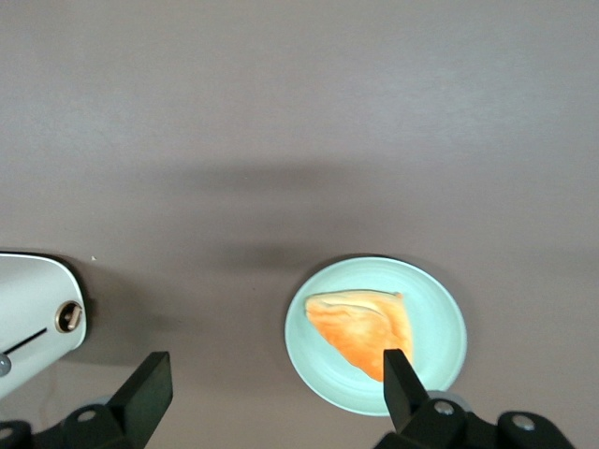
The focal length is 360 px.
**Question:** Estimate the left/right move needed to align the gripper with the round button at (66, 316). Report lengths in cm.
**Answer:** left: 28.4

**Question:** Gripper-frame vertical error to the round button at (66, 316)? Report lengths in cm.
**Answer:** down: 9.6

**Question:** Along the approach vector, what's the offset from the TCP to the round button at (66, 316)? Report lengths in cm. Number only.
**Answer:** 27.4

